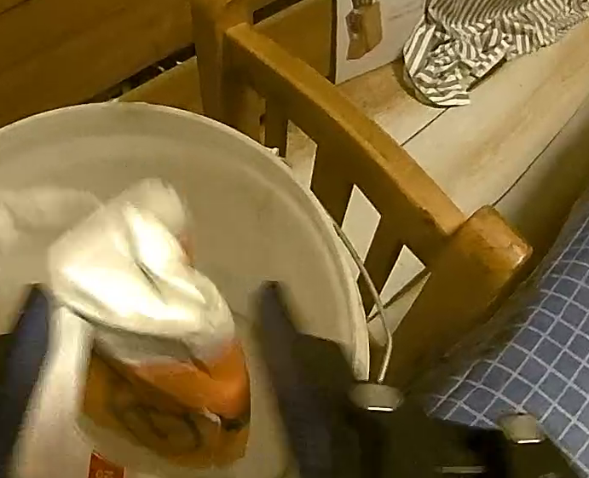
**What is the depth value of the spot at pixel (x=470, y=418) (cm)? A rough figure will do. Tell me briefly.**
It's about 22 cm away.

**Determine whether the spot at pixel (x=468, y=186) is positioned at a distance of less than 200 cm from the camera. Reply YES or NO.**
YES.

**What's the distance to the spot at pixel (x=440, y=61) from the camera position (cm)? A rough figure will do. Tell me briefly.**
Roughly 94 cm from the viewpoint.

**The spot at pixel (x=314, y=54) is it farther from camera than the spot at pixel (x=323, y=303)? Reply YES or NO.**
YES.

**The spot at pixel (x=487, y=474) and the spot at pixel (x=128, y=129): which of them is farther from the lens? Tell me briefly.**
The spot at pixel (x=128, y=129) is the farther one.

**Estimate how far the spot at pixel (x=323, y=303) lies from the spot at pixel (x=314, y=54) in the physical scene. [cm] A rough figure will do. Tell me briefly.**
Looks like 70 cm.

